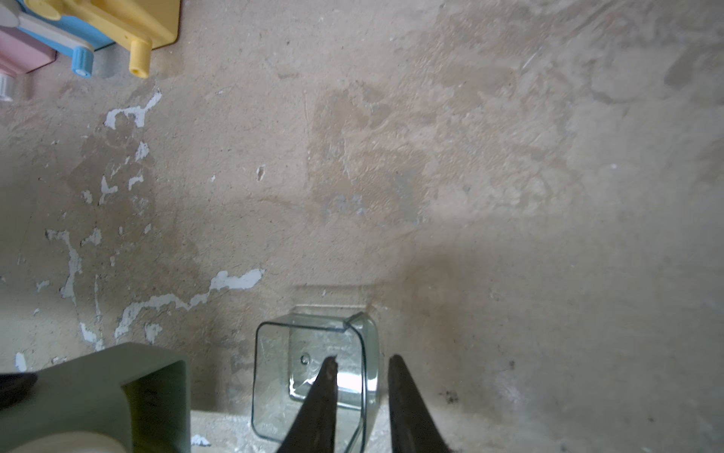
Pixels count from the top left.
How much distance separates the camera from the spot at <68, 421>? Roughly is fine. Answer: I'd estimate 9 cm.
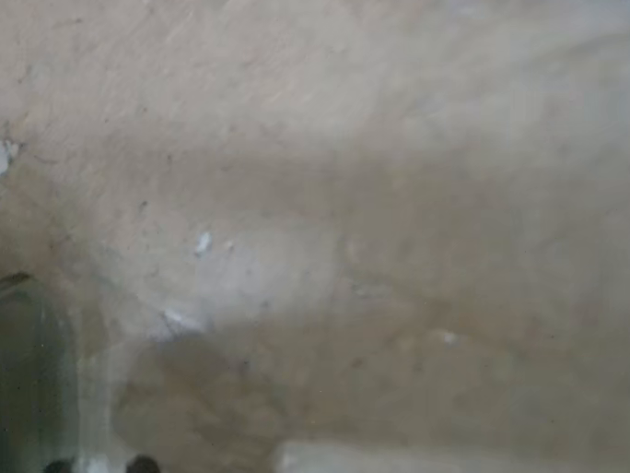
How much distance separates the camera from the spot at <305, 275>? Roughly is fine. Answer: I'd estimate 10 cm.
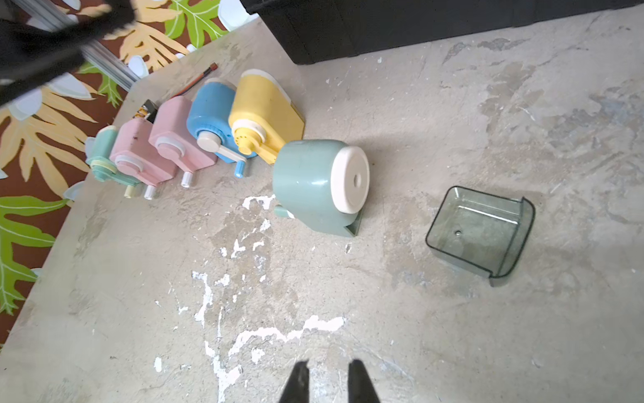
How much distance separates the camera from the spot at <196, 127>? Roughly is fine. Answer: I'd estimate 34 cm.
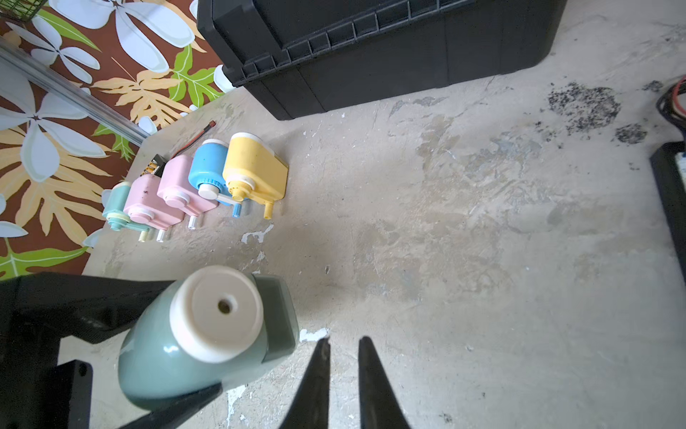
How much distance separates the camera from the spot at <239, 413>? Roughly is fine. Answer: I'd estimate 26 cm.
